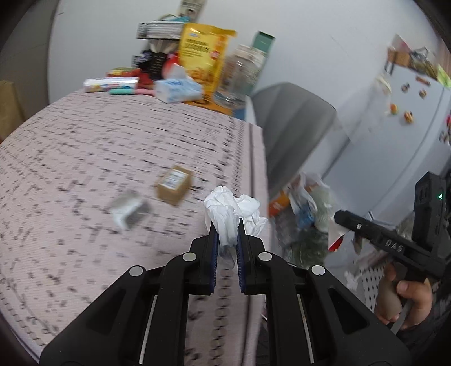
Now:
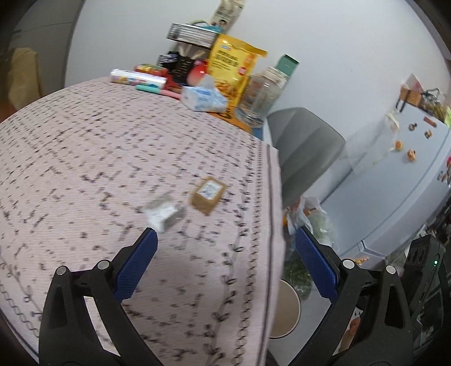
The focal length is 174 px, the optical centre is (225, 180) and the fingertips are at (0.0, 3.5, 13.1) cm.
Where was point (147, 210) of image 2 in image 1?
[113, 210]
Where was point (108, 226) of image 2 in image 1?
[81, 230]
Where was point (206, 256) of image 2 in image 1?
[174, 250]
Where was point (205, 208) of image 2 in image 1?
[171, 199]
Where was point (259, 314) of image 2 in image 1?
[239, 311]
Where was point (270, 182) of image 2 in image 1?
[251, 162]
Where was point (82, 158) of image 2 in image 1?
[58, 171]
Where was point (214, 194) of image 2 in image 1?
[177, 183]
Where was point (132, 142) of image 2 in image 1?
[103, 147]
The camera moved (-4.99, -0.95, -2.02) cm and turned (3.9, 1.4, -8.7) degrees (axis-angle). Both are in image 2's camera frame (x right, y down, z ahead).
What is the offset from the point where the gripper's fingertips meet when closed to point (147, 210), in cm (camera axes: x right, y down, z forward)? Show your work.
Match in image 1: (113, 210)
Lens distortion: too large to triangulate
Estimated depth ~ 19.6 cm
Right of the camera ~ -9.5 cm
Down from the camera ~ 3.7 cm
From the fingertips = (right, down, depth) - fingertips = (-9.5, 3.7, 19.6) - (0.0, 3.5, 13.1) = (-9.5, 0.2, 6.5) cm
Is that point where the fingertips would close? no
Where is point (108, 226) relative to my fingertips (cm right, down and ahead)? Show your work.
Match in image 1: (81, 230)
Lens distortion: too large to triangulate
Estimated depth ~ 15.7 cm
Right of the camera ~ -13.0 cm
Down from the camera ~ 5.2 cm
From the fingertips = (right, down, depth) - fingertips = (-13.0, 5.2, 15.7) - (0.0, 3.5, 13.1) = (-13.0, 1.7, 2.6) cm
Is that point where the fingertips would close? no
